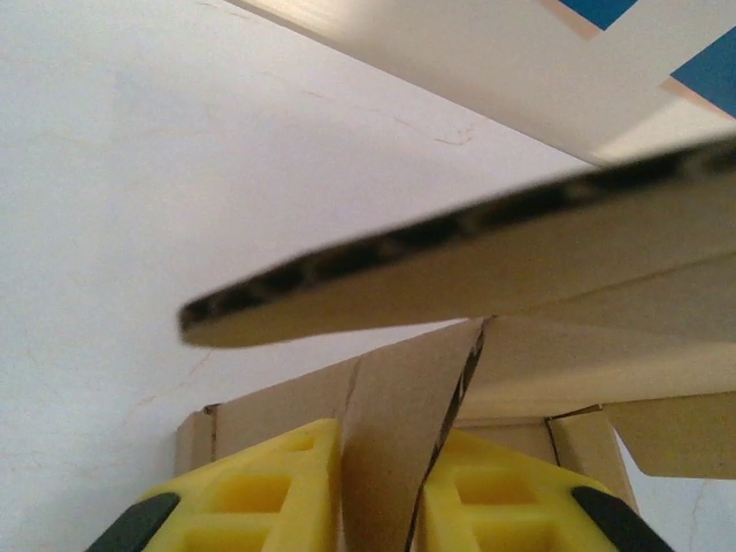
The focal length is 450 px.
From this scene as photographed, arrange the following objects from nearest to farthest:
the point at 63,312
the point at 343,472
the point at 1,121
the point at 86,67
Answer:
the point at 343,472, the point at 63,312, the point at 1,121, the point at 86,67

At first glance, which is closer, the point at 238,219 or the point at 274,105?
the point at 238,219

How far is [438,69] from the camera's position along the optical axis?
0.472 metres

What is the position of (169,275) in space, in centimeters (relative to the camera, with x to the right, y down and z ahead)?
(-11.3, 0.0, 25.5)

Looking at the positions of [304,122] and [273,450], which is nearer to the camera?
[273,450]

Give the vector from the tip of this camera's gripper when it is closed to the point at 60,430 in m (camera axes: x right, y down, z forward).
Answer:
(-0.140, 0.035, 0.108)

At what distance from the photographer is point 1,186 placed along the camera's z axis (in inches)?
9.06

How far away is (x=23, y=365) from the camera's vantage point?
0.204 metres

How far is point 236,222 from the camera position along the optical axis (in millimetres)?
292

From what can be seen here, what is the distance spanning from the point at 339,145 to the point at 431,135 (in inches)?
4.57

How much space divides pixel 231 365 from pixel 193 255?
0.069 metres

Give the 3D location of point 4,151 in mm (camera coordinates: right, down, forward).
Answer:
(-194, -66, 238)

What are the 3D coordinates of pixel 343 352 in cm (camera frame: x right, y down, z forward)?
(-1.6, 5.0, 29.2)

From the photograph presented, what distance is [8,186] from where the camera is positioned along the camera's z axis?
23.2 cm

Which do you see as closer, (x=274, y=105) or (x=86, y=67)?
(x=86, y=67)

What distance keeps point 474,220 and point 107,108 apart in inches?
12.07

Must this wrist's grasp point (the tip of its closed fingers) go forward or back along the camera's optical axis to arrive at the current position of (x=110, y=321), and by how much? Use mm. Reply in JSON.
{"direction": "forward", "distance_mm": 137}

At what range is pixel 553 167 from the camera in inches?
21.53

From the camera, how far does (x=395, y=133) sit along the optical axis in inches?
16.30

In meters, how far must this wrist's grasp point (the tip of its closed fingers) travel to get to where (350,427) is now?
0.007

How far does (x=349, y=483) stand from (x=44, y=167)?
25.5 cm

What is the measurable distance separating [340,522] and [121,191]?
0.243 metres

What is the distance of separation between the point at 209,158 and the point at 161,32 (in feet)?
0.357

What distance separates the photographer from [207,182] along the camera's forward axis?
0.293 metres

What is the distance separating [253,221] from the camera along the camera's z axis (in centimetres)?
29.9

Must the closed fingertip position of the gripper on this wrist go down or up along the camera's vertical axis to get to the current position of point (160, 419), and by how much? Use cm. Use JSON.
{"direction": "down", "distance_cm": 3.7}

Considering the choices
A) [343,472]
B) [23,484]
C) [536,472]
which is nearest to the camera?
[536,472]
